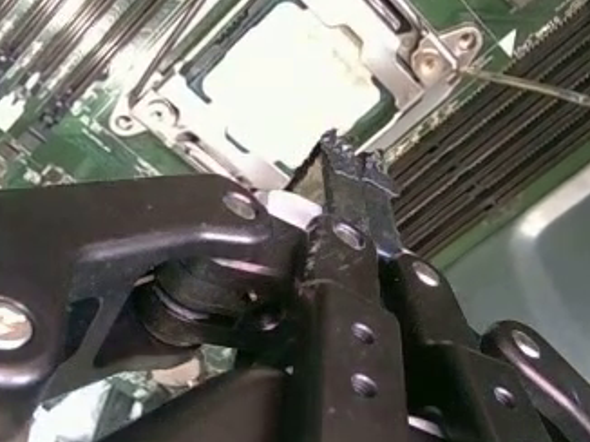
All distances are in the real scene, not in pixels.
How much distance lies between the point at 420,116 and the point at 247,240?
0.438 feet

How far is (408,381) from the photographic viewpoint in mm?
106

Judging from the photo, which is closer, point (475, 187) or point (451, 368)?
point (451, 368)

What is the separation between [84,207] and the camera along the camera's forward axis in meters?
0.093

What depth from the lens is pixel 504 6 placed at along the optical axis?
212mm

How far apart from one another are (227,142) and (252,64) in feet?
0.090

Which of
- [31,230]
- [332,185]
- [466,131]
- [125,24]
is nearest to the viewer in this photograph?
[31,230]

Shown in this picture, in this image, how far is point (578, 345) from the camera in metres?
0.202

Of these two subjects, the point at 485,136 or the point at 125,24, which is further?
the point at 485,136

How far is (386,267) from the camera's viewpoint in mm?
129

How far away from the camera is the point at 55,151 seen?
235 millimetres

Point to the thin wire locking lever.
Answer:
(580, 98)

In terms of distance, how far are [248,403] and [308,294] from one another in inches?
0.91

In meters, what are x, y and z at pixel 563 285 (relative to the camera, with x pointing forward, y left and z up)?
(0.221, -0.083, -0.020)

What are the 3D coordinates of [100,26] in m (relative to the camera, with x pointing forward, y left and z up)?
(0.210, 0.057, 0.057)

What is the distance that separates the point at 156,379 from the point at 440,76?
0.160 metres

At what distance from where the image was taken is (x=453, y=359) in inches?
3.83

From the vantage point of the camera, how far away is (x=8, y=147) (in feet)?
0.765
